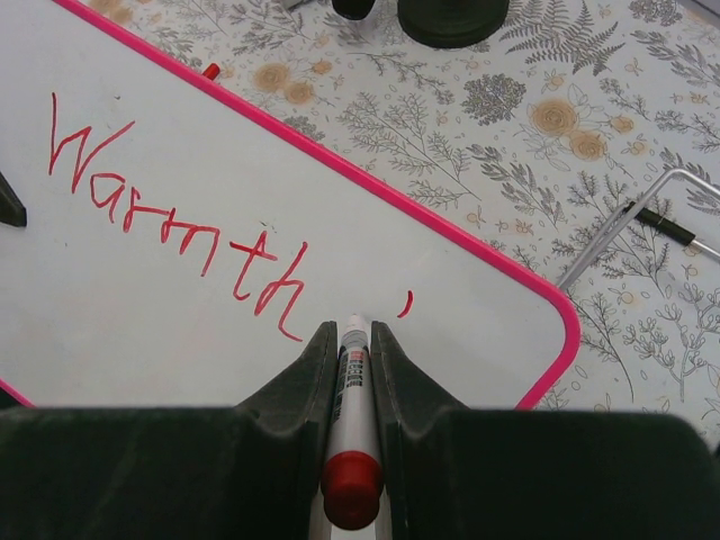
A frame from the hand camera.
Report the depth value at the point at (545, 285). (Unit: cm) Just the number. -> 18.1
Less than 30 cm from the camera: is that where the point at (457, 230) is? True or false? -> true
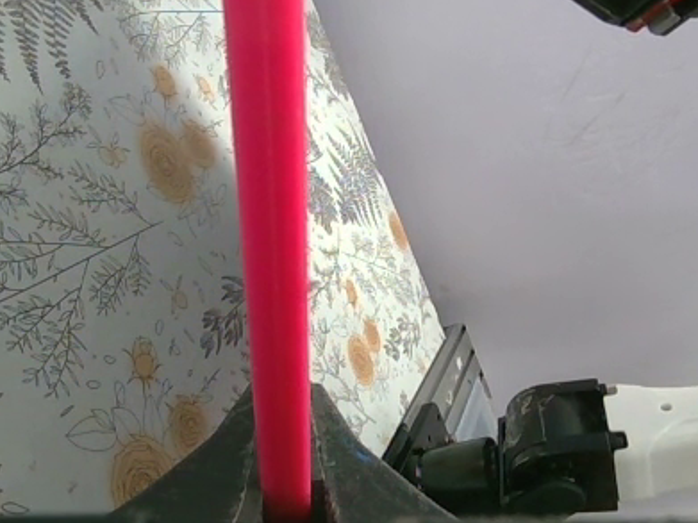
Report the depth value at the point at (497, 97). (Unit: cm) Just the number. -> 72.3
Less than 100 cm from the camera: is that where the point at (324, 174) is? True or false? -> true
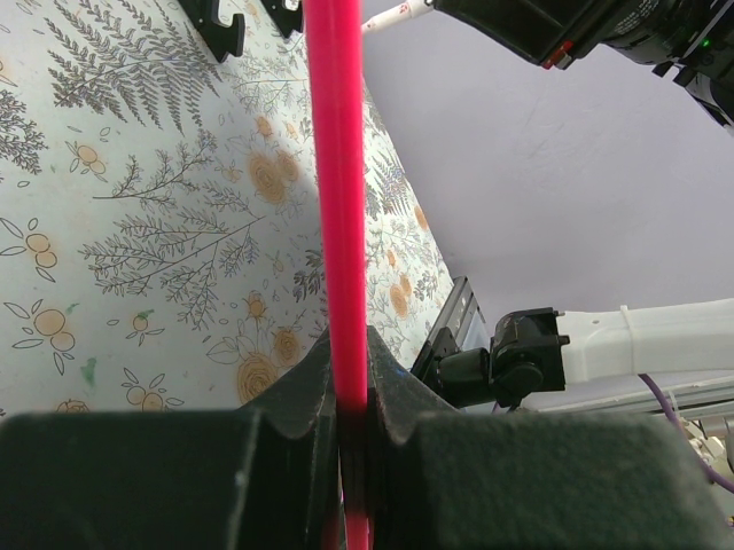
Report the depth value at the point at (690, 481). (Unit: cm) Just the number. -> 3.0
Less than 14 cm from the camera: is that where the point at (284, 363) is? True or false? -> false
